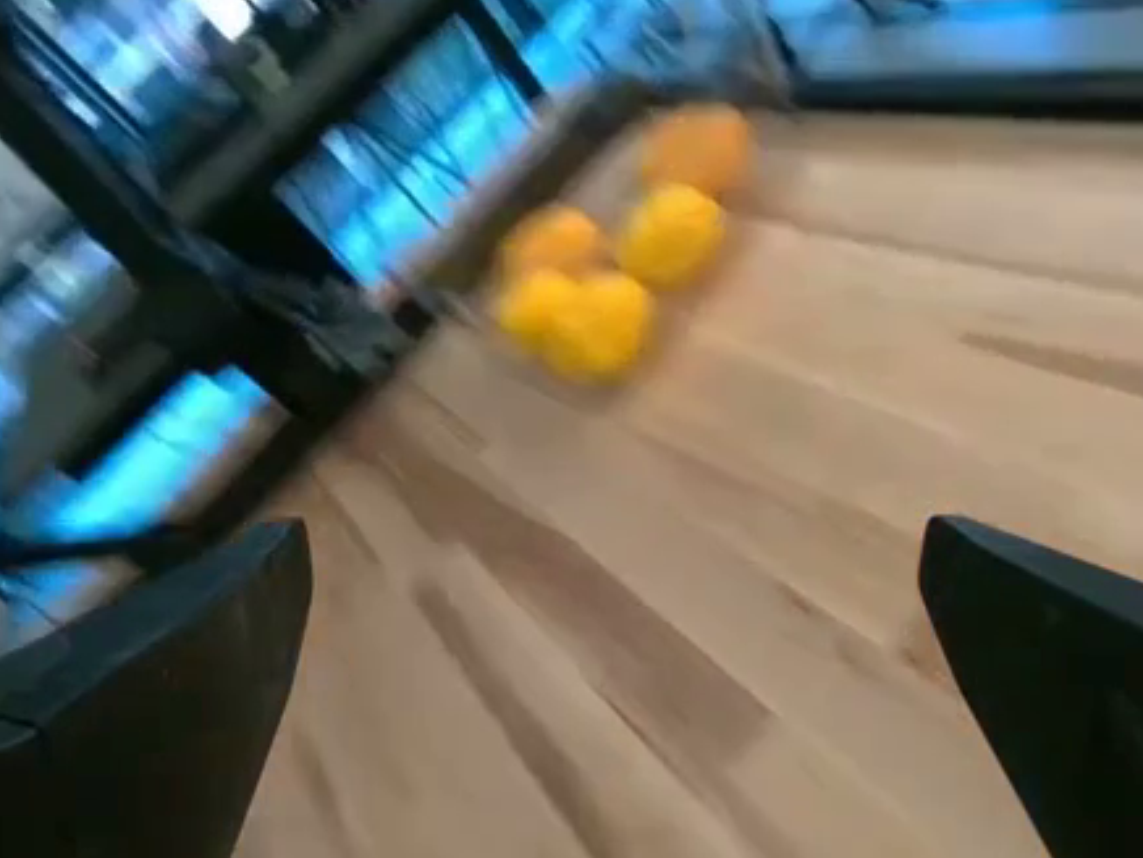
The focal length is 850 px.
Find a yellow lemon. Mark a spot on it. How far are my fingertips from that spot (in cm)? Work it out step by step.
Where the fingertips would meet: pixel (636, 552), depth ≈ 10.9 cm
Yellow lemon: pixel (675, 232), depth ≈ 50.6 cm
Forward = object depth - fingertip depth = 50.6 - 10.9 = 39.7 cm
Right of the fingertips ≈ 6.1 cm
Down from the fingertips ≈ -12.2 cm
Total distance = √(forward² + right² + down²) = √(39.7² + 6.1² + (-12.2)²) = 42.0 cm
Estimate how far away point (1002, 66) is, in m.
0.47
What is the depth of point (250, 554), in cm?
9.3
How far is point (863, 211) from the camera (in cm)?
47.6
